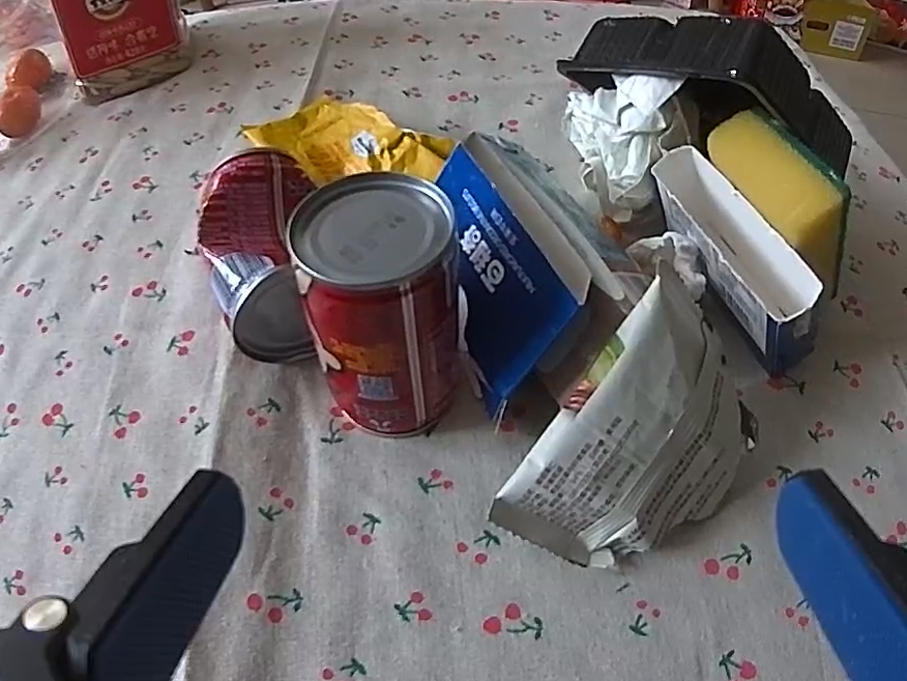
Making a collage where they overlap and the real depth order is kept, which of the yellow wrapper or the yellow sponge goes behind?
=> the yellow wrapper
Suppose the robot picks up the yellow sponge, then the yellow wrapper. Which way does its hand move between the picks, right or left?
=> left
